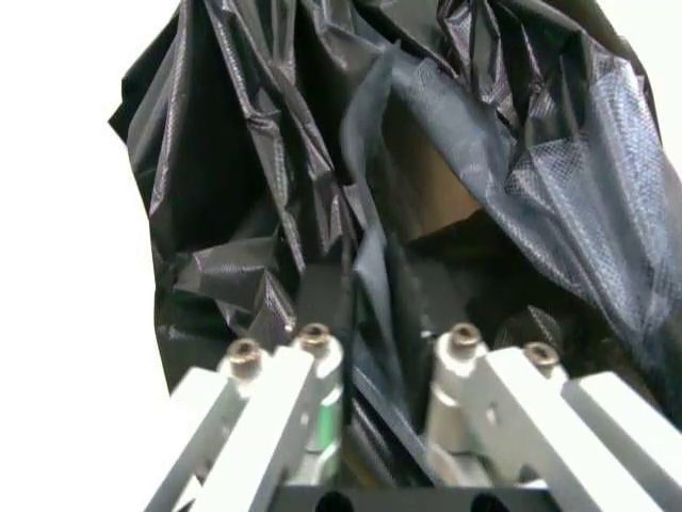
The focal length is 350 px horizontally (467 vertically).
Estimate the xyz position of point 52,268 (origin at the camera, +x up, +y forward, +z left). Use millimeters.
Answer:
(-4, 276, 234)

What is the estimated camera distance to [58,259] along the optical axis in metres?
0.276

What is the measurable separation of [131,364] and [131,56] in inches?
8.48

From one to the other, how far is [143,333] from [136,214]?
92 millimetres

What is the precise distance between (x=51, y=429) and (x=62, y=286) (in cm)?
11.2

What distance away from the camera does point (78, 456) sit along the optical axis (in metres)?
0.339

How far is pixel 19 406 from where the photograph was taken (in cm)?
29.6

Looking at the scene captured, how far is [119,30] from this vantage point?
25.1 centimetres

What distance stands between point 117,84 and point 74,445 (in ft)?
0.861

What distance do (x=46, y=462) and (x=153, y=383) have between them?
0.333 feet

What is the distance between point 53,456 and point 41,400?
2.04 inches

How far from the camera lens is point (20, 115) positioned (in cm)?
23.6

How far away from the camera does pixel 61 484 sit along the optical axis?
338mm

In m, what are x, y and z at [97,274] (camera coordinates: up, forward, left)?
(-0.009, 0.296, 0.211)

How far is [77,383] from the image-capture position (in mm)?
316

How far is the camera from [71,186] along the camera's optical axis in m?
0.266

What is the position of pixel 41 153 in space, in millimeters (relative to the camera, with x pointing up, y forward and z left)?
(59, 249, 219)

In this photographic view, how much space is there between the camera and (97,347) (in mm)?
316
